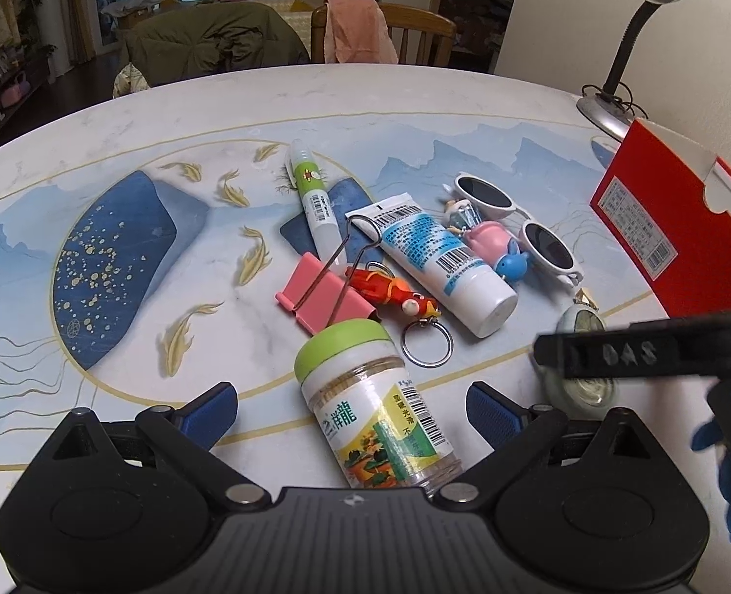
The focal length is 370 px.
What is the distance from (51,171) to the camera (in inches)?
10.50

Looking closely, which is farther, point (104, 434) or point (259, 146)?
point (259, 146)

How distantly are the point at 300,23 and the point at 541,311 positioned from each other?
5.822 ft

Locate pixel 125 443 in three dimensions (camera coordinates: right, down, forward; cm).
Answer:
(-6.5, 4.0, 7.8)

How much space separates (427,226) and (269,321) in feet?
0.373

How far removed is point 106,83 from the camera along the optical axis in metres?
2.172

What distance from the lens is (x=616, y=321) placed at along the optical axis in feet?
0.761

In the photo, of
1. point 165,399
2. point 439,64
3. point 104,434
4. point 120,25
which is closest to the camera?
point 104,434

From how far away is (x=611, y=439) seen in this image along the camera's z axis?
69mm

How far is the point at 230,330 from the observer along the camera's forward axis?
192 millimetres

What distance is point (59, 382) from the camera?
0.153 metres

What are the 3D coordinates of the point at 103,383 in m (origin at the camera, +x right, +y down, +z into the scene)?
(-0.144, 0.048, 0.160)

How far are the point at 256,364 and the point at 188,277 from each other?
7.6 cm

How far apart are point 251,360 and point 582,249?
10.83 inches

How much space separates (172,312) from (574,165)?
1.457 feet

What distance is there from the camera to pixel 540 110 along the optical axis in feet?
1.561

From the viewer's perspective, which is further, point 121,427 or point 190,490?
point 121,427

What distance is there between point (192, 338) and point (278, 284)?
61 mm

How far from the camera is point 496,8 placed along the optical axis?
112.60 inches

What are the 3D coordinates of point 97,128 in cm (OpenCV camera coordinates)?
(-32.3, -20.6, 32.0)

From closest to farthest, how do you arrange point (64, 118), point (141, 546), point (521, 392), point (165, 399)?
1. point (141, 546)
2. point (165, 399)
3. point (521, 392)
4. point (64, 118)

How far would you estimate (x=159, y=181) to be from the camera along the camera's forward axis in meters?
0.263

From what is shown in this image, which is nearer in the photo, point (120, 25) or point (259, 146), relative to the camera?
point (259, 146)
